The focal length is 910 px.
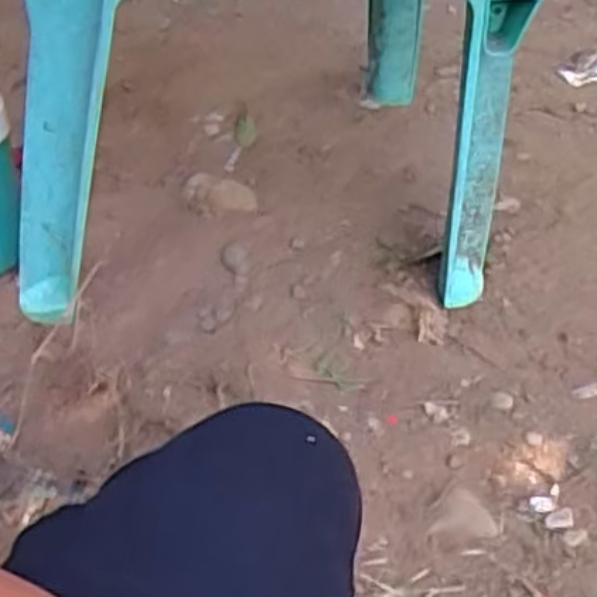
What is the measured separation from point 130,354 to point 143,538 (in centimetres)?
44.7

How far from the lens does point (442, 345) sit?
0.93 metres

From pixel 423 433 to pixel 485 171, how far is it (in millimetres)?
276

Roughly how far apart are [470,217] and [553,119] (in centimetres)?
40.1

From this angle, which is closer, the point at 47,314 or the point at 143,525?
the point at 143,525

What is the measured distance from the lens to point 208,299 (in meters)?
0.95

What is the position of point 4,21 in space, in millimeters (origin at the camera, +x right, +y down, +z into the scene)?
(-493, -464, 1513)

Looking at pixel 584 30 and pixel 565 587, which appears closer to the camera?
pixel 565 587

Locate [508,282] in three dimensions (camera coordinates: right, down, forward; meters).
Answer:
(0.239, -0.019, 1.037)

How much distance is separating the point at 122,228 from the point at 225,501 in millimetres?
648

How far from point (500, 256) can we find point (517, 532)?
0.37m

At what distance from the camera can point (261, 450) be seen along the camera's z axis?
47.6cm

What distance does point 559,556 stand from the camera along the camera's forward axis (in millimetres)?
766

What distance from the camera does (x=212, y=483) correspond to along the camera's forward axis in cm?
46.1

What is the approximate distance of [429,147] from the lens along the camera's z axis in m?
1.21

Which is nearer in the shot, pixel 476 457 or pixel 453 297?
pixel 476 457

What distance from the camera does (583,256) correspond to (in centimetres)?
105.4

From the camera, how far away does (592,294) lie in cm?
101.0

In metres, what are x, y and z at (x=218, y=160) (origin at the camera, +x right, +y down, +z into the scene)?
(-0.102, -0.176, 1.159)

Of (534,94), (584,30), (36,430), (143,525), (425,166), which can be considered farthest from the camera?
(584,30)

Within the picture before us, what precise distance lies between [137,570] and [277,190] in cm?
77.0

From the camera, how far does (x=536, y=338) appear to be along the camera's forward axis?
0.96 meters

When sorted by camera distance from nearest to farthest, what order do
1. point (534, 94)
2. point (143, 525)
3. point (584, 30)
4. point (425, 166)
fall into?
point (143, 525) → point (425, 166) → point (534, 94) → point (584, 30)
